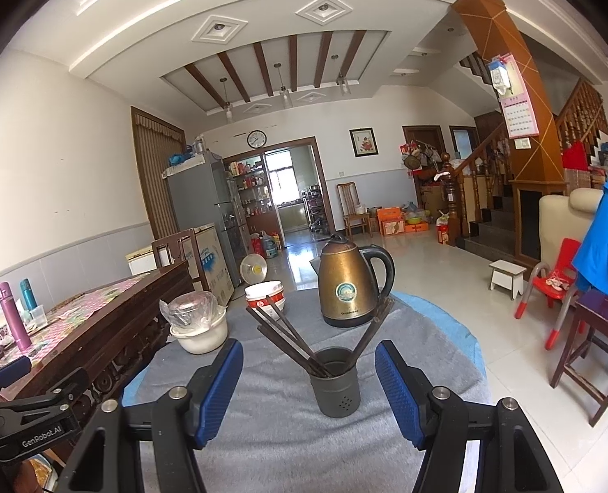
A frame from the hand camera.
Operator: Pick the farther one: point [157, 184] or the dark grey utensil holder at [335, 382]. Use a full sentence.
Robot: In this photo, of point [157, 184] and the dark grey utensil holder at [335, 382], the more distant one is point [157, 184].
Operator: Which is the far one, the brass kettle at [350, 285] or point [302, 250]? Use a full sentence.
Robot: Seen from the camera, of the brass kettle at [350, 285] and point [302, 250] the further one is point [302, 250].
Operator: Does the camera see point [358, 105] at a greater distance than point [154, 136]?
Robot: Yes.
